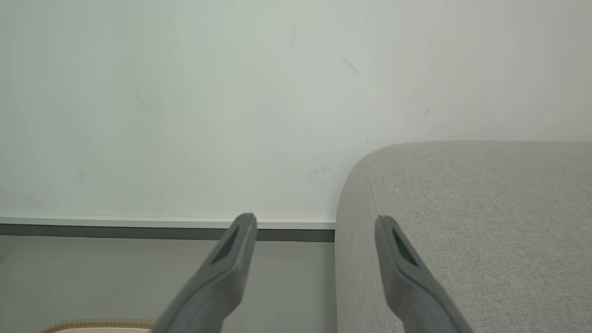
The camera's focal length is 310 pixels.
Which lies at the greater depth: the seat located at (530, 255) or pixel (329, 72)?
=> Pixel (329, 72)
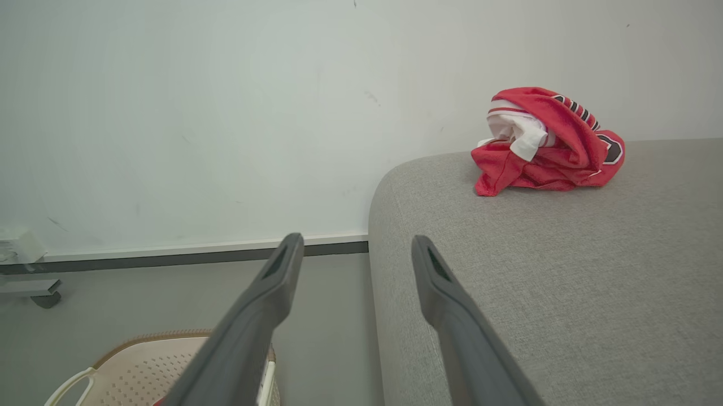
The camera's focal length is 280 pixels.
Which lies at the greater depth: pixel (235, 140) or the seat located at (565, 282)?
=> Pixel (235, 140)
